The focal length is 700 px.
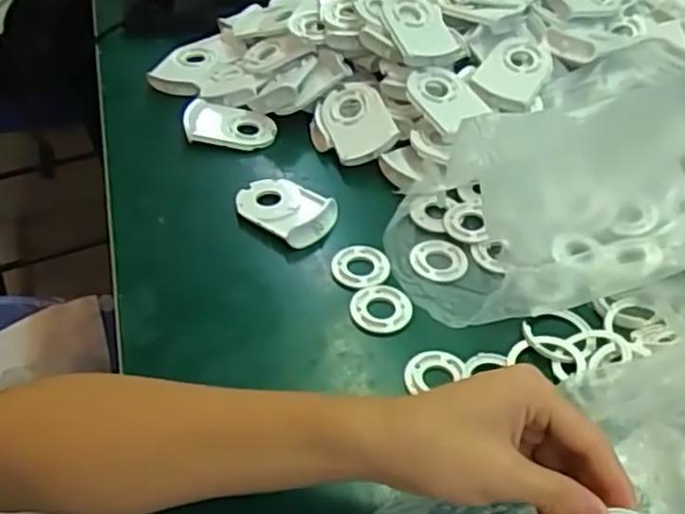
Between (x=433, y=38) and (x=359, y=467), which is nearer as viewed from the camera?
(x=359, y=467)

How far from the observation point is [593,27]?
28.92 inches

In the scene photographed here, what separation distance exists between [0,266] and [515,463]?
152.4cm

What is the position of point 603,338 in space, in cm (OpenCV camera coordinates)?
(18.1, 5.6, 48.9)

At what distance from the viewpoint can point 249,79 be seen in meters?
0.717

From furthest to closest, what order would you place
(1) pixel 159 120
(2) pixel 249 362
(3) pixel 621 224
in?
1. (1) pixel 159 120
2. (3) pixel 621 224
3. (2) pixel 249 362

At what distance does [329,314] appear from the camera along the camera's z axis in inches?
20.21

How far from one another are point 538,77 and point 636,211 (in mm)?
161

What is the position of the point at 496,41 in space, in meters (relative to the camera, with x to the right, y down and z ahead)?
(0.146, -0.204, 0.666)

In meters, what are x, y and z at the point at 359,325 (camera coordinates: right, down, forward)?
(0.012, 0.049, 0.506)

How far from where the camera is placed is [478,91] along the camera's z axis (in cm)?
63.5

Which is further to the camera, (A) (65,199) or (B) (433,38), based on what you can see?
(A) (65,199)

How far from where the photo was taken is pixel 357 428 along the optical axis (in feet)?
1.138

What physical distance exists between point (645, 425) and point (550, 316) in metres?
0.110

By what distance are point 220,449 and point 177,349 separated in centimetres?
14.1

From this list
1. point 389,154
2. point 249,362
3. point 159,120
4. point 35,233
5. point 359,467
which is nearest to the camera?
point 359,467

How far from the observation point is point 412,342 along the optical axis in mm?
495

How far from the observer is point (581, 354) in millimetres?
487

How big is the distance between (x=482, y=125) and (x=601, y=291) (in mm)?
146

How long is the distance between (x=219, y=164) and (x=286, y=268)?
15.3cm

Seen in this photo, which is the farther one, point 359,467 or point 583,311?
point 583,311

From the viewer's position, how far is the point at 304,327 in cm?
50.4

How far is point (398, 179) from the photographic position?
625 millimetres
